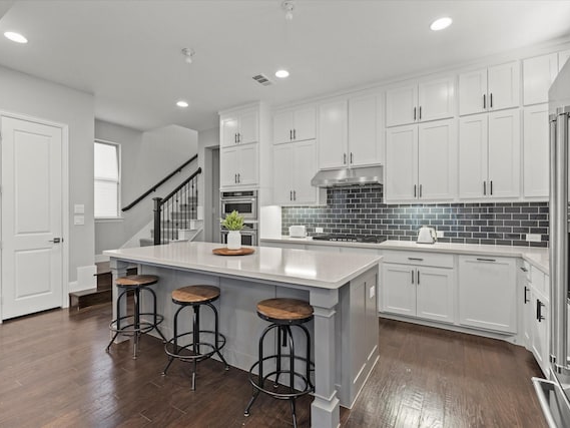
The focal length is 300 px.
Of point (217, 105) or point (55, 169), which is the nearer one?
point (55, 169)

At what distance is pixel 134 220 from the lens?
6.61 m

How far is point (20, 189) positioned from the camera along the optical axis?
3650 mm

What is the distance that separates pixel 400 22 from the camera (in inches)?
109

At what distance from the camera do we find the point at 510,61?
3.26 m

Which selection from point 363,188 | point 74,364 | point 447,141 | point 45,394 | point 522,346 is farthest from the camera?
point 363,188

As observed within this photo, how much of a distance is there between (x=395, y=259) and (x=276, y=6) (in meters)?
2.89

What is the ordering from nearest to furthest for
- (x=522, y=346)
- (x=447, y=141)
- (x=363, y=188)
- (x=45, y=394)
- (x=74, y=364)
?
(x=45, y=394) → (x=74, y=364) → (x=522, y=346) → (x=447, y=141) → (x=363, y=188)

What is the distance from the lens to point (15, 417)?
1883mm

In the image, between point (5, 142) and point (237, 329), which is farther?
point (5, 142)

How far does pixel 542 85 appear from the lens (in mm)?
3130

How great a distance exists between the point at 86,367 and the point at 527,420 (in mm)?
3274

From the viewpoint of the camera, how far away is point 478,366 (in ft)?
8.58

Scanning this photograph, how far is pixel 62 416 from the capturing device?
6.23 feet

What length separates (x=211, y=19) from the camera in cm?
269

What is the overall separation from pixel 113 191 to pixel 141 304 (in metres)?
3.90

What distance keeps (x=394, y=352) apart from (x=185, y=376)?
6.23 ft

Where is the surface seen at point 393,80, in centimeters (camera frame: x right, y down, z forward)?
(138, -171, 387)

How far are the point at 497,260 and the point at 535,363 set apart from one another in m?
0.94

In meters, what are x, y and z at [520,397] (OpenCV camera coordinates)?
(1.67, 1.30, 2.17)

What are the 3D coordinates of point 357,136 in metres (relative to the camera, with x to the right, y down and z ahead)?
(0.99, -1.06, 4.15)

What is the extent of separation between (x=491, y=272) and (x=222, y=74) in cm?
380

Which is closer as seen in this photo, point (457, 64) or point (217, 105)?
point (457, 64)
